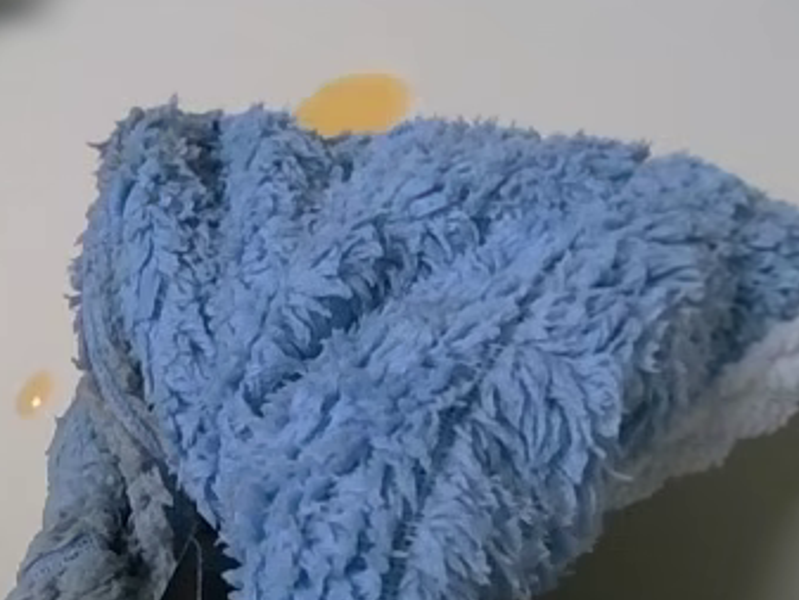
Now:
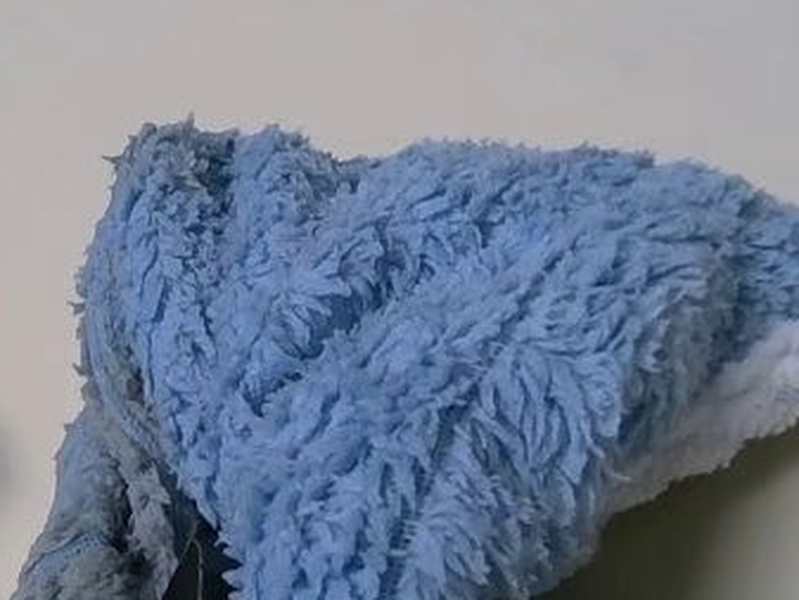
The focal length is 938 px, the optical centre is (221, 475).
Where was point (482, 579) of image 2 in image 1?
on the gripper
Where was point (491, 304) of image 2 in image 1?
moved
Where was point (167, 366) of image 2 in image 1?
moved
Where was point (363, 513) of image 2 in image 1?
moved
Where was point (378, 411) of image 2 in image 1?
moved
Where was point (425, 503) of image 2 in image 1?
moved
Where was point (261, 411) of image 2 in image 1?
moved
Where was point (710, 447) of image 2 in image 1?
on the gripper
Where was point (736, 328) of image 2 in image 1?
on the gripper
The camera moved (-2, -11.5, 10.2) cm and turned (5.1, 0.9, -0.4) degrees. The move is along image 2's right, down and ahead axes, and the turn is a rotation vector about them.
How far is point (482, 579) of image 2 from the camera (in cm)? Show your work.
In image 1: it moves with the camera, so can't triangulate
Depth by eye ≈ 8.3 cm
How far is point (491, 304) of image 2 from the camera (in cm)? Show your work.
In image 1: it moved, so can't triangulate
Depth by eye ≈ 9.4 cm
